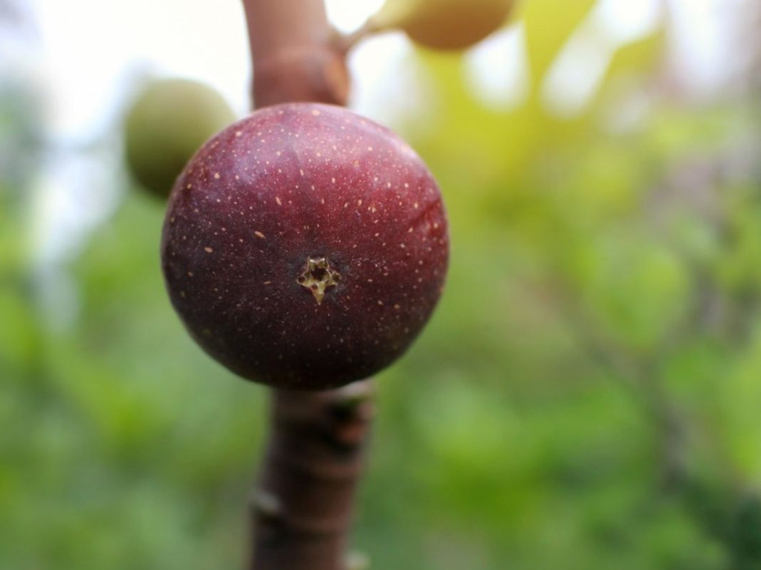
Edge to edge, how wide is the reddish-purple fruit at pixel [306, 247]? Use centimetres.
Answer: 4.4 cm
Please tell me the depth of the green unripe fig at pixel [170, 129] as seen from the camera. Use centimetres.
Answer: 28.6 cm
How far is the green unripe fig at pixel [170, 129] from the out-of-focus yellow leaf at pixel [554, 13]? Use centimetres.
Answer: 10.8 cm
